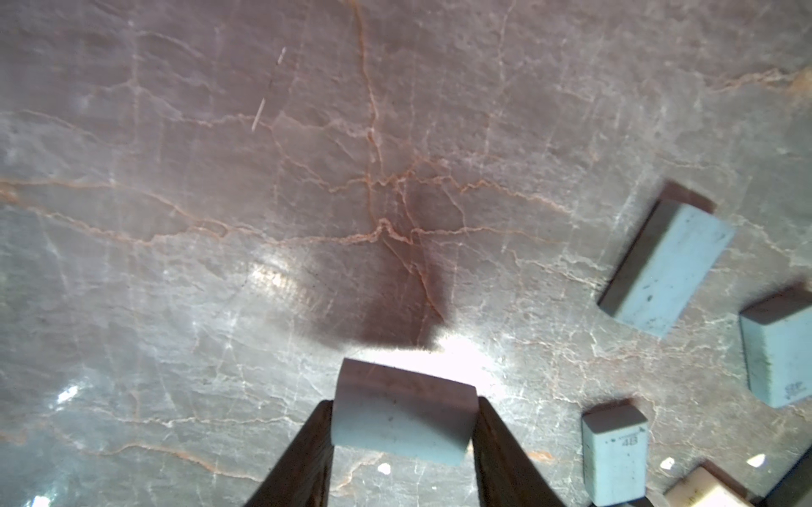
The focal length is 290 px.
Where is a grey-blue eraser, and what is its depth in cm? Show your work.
Location: (683, 238)
Edges: (631, 248), (697, 287)
Span in the image = √((697 − 631)² + (287 − 248)²) = 77 px
Actual span ≈ 2.7 cm
Distance from the camera = focal length × actual span ÷ span in the image = 290 × 2.7 ÷ 77 = 10.2 cm
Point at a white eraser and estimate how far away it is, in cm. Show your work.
Location: (401, 412)
Edges: (334, 400), (473, 427)
Span in the image = √((473 − 334)² + (427 − 400)²) = 142 px
Actual span ≈ 4.3 cm
Distance from the camera = focal length × actual span ÷ span in the image = 290 × 4.3 ÷ 142 = 8.8 cm
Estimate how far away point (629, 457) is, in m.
0.128
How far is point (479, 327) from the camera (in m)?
0.116
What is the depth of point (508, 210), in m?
0.103
